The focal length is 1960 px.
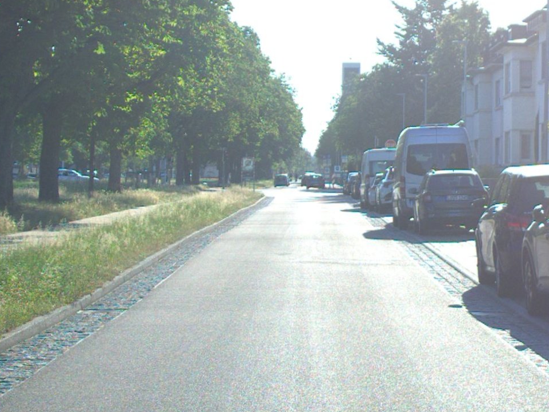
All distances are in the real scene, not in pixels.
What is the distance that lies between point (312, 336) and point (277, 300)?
17.1 feet

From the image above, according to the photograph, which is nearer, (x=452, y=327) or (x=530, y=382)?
(x=530, y=382)

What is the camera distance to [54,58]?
177 feet

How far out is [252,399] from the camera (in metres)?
12.7

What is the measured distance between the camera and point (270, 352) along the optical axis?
16.1 m

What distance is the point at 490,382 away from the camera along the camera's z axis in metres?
14.1

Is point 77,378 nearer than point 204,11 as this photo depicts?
Yes

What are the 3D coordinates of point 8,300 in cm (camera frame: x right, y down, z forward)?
(-281, 99, 2074)

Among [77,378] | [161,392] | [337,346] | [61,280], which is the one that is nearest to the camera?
[161,392]

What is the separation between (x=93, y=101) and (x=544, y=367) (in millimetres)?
49870

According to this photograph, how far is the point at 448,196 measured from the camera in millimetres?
44003

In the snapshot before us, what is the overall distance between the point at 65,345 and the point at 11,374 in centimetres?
256

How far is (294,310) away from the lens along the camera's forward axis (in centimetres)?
2142

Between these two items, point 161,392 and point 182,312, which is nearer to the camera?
point 161,392

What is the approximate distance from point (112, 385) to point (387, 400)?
2.30 metres

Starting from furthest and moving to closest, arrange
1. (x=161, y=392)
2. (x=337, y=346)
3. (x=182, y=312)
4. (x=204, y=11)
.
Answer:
(x=204, y=11), (x=182, y=312), (x=337, y=346), (x=161, y=392)

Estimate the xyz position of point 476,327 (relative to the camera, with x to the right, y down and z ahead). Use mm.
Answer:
(2003, 1195, 19382)

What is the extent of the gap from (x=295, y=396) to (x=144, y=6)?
37577 mm

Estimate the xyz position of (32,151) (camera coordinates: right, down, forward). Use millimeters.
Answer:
(-6690, -1494, 54182)

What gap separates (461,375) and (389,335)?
141 inches

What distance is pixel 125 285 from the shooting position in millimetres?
24892

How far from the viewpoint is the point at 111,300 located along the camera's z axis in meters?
23.4

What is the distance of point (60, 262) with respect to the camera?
25815mm
